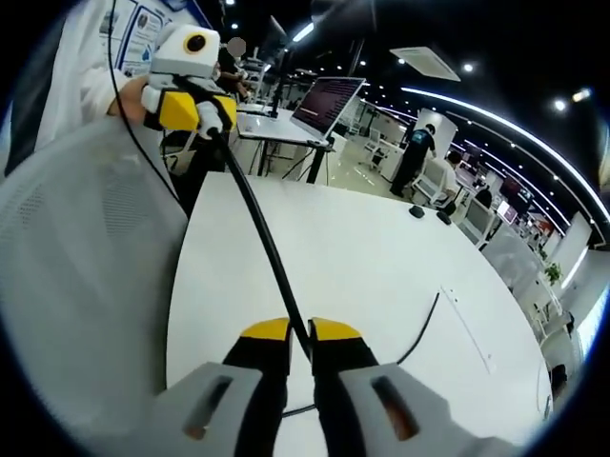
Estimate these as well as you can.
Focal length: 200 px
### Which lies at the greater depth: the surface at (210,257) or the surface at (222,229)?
the surface at (222,229)

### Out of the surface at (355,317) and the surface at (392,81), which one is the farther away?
the surface at (392,81)

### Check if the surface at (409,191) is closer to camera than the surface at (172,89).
no

